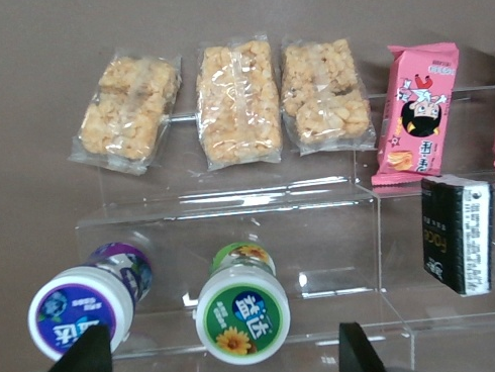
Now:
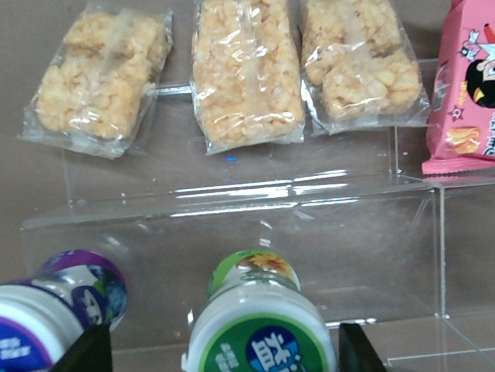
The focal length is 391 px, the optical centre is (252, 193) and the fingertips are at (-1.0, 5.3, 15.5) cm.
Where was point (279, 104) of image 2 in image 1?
[262, 133]
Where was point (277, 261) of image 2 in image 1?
[258, 250]
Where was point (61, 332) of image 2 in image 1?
[118, 295]
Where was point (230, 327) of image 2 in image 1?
[222, 292]
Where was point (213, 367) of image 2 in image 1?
[212, 316]
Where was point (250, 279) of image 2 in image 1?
[237, 263]
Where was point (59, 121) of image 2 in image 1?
[98, 146]
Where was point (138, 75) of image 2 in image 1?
[156, 109]
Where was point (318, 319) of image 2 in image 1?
[278, 288]
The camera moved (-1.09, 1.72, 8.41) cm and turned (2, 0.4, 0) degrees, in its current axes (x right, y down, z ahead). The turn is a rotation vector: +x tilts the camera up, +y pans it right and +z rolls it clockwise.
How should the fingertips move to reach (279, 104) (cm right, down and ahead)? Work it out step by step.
Match in image 1: (262, 133)
Lens distortion: small
Without the rotation = (262, 133) rotated by (-2, -0.4, 0) degrees = (259, 147)
Disparity in y = 147 − 104 = 43 px
Pixels from centre = 147 − 193 = -46 px
Depth = (focal length × move down − pixels from centre × move ahead) ÷ disparity = (391 × 1.72 − (-46) × 8.41) ÷ 43 = (672.52 − (-386.86)) ÷ 43 = 1059.38 ÷ 43 = 24.6 cm
Right of the camera = (x − centre x) × depth ÷ focal length = (279 − 252) × 24.6 ÷ 391 = 1.7 cm
Down from the camera = (y − centre y) × depth ÷ focal length = (104 − 193) × 24.6 ÷ 391 = -5.6 cm
From the fingertips = (right, down, depth) − fingertips = (1.7, -5.6, 24.6) − (-1.0, 5.3, 15.5) = (2.7, -10.9, 9.1) cm
Would closing now pinch that exact spot? no
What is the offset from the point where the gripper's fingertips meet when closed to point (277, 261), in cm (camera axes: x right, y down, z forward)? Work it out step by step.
Match in image 1: (258, 250)
Lens distortion: small
Without the rotation = (258, 250) rotated by (-2, -0.4, 0) degrees = (255, 264)
Disparity in x = 255 − 277 = -22 px
Pixels from centre = 255 − 252 = 3 px
Depth = (focal length × move right − pixels from centre × move ahead) ÷ disparity = (391 × (-1.09) − 3 × 8.41) ÷ (-22) = (-426.19 − 25.23) ÷ (-22) = -451.42 ÷ (-22) = 20.5 cm
Right of the camera = (x − centre x) × depth ÷ focal length = (277 − 252) × 20.5 ÷ 391 = 1.3 cm
Down from the camera = (y − centre y) × depth ÷ focal length = (261 − 193) × 20.5 ÷ 391 = 3.6 cm
From the fingertips = (right, down, depth) − fingertips = (1.3, 3.6, 20.5) − (-1.0, 5.3, 15.5) = (2.3, -1.7, 5.0) cm
Would closing now pinch that exact spot? no
